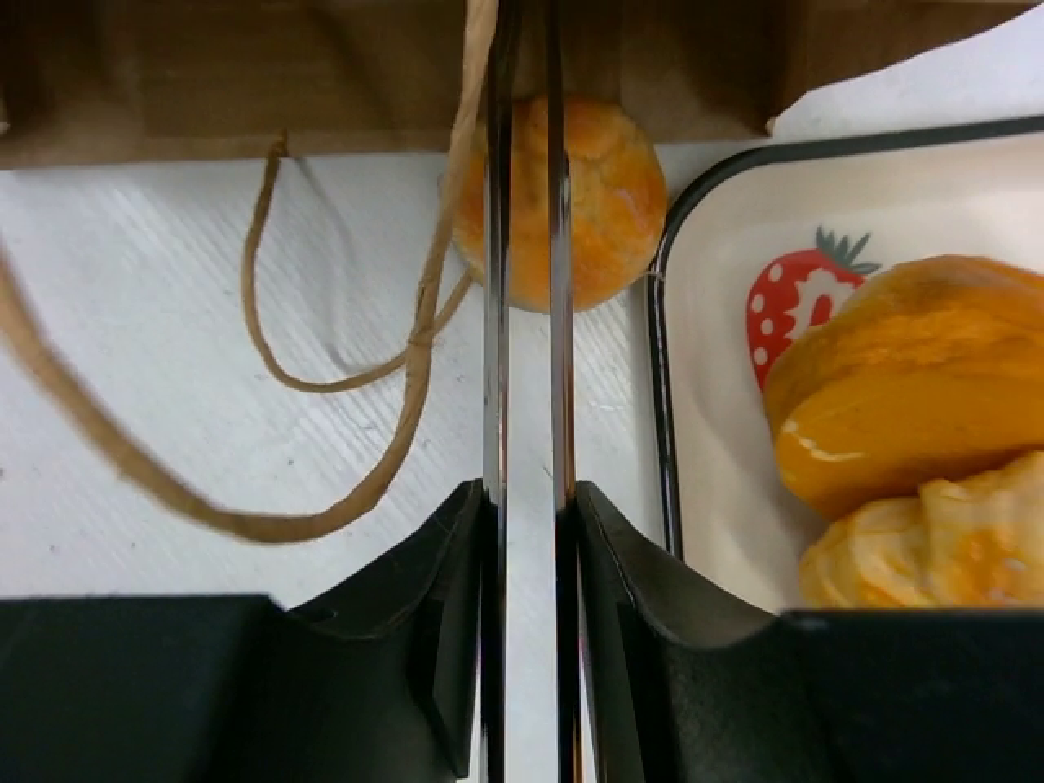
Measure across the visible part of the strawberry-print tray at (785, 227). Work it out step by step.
Actual span ≈ 15.3 cm
Opposite edges: (663, 506), (938, 129)
Span in pixels = √((938 − 663)² + (506 − 129)²) = 467 px
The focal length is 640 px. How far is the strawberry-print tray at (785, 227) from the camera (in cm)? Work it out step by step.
Distance from the camera = focal length × actual span / span in pixels = 640 × 15.3 / 467 = 21.0 cm
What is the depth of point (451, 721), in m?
0.088
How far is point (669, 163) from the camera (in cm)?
21.8
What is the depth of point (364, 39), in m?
0.204
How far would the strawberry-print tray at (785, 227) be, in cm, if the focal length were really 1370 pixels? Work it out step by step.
Distance from the camera = focal length × actual span / span in pixels = 1370 × 15.3 / 467 = 44.9 cm
